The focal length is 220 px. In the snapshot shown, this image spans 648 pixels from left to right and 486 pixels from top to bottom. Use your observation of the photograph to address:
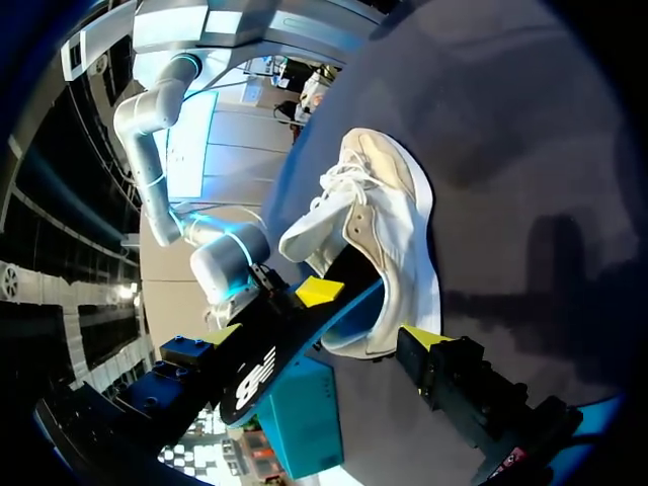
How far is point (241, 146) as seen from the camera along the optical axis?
230.3 centimetres

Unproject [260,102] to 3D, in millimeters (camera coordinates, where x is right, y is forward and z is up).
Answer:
(-871, 2440, 2062)

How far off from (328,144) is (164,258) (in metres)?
2.160

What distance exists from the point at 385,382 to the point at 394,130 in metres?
0.370

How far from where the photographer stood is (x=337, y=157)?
0.398 meters

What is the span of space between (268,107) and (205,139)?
142.4 cm

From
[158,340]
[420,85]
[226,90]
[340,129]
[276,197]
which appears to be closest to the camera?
[420,85]

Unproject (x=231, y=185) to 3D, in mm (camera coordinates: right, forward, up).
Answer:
(-994, 2131, 683)

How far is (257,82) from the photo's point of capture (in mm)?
2205

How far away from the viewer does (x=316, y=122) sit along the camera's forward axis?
19.37 inches

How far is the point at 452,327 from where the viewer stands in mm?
186

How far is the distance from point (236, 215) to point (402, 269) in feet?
7.286

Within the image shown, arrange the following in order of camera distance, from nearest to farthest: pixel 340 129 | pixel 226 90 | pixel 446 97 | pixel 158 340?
pixel 446 97, pixel 340 129, pixel 158 340, pixel 226 90

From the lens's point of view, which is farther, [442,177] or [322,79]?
[322,79]

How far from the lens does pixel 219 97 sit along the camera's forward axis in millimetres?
2188

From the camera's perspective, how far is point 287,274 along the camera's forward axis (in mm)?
661

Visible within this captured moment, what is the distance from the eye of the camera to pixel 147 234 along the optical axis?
1.690 metres

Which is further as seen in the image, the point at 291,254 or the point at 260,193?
the point at 260,193

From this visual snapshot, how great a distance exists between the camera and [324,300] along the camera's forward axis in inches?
7.18

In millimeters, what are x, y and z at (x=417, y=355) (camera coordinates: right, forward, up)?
(43, 81, -49)

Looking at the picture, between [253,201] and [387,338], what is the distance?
2.305 metres

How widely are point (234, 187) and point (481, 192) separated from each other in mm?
2357

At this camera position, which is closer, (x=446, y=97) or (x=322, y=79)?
(x=446, y=97)
